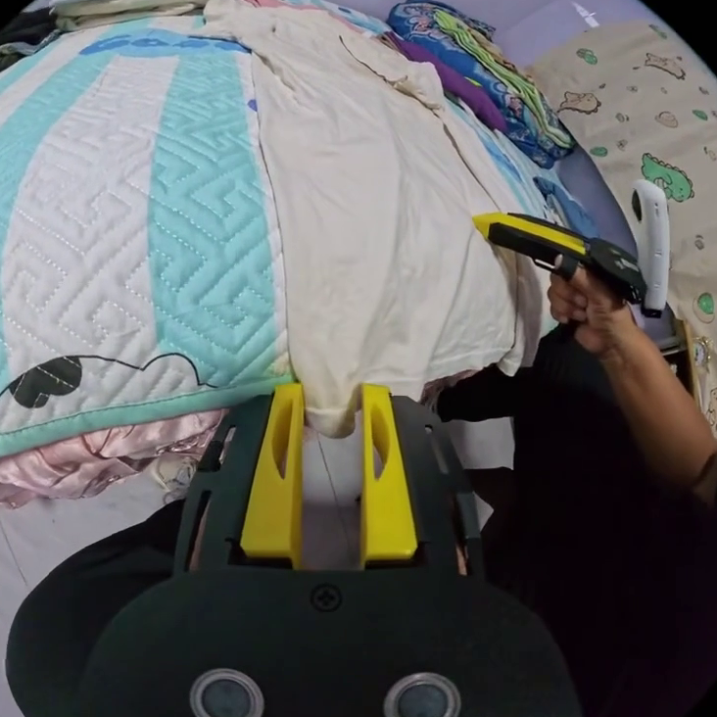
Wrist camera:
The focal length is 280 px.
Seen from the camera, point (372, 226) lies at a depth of 212 millimetres.
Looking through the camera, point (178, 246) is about 144 millimetres away.
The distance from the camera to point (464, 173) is 361 millimetres.
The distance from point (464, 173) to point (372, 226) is 279 millimetres.
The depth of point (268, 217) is 175 millimetres.
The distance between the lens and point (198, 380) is 162 millimetres.
